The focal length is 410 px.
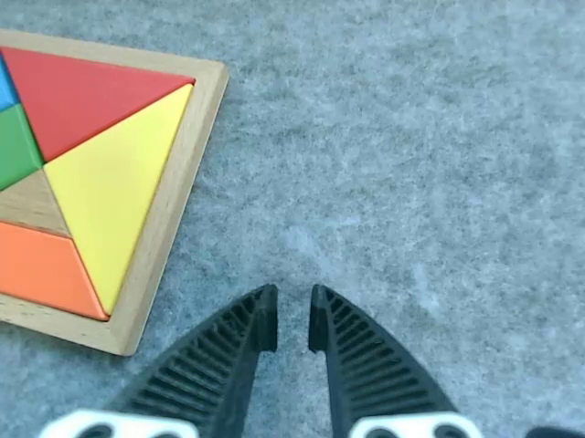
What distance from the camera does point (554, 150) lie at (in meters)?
0.16

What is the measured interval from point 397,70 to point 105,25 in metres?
0.14

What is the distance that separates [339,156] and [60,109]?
118mm

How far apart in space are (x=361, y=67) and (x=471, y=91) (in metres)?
0.05

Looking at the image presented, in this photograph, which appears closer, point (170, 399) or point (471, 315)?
point (170, 399)

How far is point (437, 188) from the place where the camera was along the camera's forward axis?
15.7 cm

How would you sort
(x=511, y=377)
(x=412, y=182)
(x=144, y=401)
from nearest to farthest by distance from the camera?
(x=144, y=401)
(x=511, y=377)
(x=412, y=182)

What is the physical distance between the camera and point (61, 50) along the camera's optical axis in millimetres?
183

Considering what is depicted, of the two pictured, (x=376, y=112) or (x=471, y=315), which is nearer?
(x=471, y=315)

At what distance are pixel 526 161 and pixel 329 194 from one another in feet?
0.25

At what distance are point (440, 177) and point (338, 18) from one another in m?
0.09

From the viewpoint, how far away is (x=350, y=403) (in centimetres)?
8.4

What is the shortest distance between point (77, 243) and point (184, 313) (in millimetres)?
48

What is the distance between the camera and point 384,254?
152 mm

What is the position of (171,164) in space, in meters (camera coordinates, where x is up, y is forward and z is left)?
(0.022, 0.162, 0.052)

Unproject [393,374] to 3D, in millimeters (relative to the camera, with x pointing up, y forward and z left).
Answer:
(-34, 91, -20)

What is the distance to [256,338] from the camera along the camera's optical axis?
4.29 inches

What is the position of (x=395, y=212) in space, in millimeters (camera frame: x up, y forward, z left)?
(3, 156, -35)

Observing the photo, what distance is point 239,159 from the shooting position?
0.553 feet

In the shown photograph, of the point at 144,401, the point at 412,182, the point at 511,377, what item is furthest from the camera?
the point at 412,182

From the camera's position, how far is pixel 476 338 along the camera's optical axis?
0.14 metres

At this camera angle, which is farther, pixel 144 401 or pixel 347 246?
pixel 347 246

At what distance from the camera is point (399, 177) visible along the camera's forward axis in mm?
159
